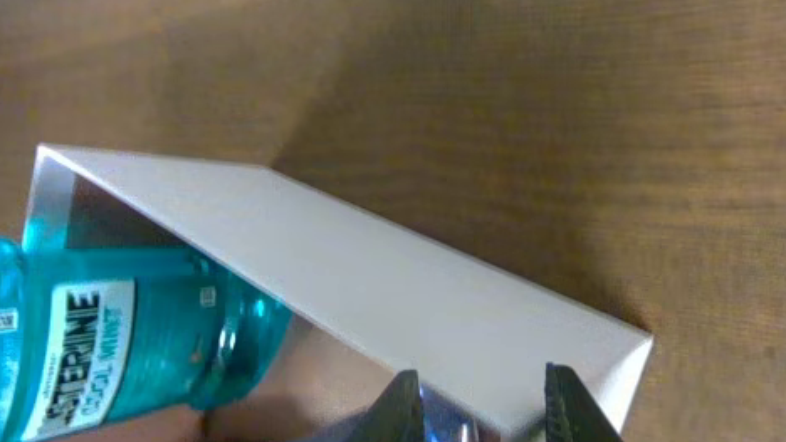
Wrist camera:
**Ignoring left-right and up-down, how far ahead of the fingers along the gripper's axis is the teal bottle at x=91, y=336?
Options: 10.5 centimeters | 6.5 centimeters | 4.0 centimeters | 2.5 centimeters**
6.5 centimeters

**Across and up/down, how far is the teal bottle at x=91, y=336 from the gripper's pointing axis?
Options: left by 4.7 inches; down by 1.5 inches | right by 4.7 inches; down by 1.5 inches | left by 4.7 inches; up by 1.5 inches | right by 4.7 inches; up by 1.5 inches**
left by 4.7 inches; down by 1.5 inches

